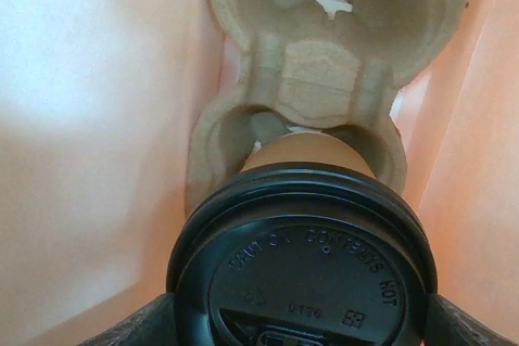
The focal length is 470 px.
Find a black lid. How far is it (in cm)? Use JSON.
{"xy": [301, 264], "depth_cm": 13.0}
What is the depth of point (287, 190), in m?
0.127
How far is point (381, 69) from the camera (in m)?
0.204
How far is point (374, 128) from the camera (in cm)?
22.1
